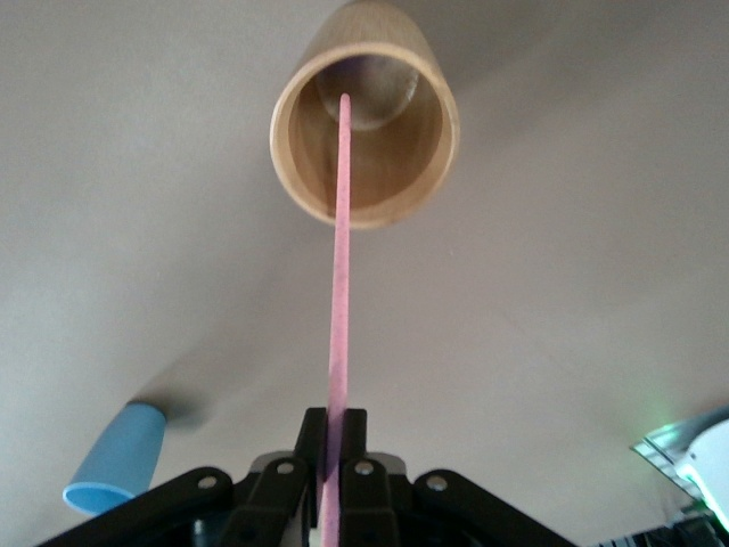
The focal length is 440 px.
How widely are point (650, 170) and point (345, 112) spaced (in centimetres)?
24.2

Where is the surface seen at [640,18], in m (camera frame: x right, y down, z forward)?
(0.167, -0.157, 0.267)

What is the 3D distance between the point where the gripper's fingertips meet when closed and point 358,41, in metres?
0.15

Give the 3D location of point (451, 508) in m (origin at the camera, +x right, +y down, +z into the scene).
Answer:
(0.019, 0.054, 0.100)

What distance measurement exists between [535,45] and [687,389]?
433 millimetres

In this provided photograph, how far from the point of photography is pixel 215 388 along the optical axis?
505mm

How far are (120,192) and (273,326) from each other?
18.1cm

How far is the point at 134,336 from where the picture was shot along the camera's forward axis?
0.45 metres

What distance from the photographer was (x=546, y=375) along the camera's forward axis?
483 mm

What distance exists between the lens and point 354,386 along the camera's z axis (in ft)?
1.64

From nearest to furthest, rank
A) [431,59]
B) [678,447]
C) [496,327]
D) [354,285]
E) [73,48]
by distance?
[431,59] < [73,48] < [354,285] < [496,327] < [678,447]

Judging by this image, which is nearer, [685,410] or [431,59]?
[431,59]

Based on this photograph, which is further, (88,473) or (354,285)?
(88,473)

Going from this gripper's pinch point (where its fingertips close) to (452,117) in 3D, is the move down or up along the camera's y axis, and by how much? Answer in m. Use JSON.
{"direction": "up", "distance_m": 0.124}

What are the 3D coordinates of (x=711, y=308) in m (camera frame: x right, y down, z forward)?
(0.329, 0.031, 0.417)

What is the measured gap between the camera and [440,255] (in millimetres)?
382

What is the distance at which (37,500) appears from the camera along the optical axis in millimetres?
699

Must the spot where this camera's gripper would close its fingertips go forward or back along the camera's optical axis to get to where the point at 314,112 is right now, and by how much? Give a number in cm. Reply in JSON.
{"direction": "forward", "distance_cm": 10.3}

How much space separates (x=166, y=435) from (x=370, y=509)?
567 millimetres

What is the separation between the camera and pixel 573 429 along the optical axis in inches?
21.60

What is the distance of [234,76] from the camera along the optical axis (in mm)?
292

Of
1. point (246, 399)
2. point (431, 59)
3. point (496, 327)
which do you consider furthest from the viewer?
point (246, 399)

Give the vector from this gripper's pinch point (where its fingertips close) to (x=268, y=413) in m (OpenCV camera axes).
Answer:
(-0.110, 0.108, 0.371)

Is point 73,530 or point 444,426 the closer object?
point 73,530

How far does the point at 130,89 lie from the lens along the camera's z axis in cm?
29.8

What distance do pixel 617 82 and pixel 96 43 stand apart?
341mm

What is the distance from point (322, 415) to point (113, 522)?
69mm
